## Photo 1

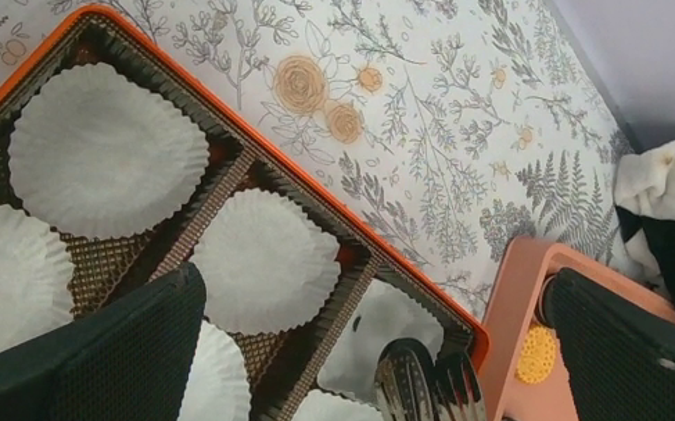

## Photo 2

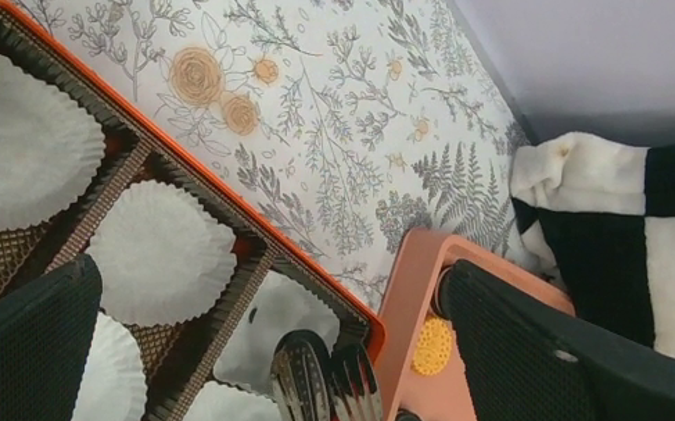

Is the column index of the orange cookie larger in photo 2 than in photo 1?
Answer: no
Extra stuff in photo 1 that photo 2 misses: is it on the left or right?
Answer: left
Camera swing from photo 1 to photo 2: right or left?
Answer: right
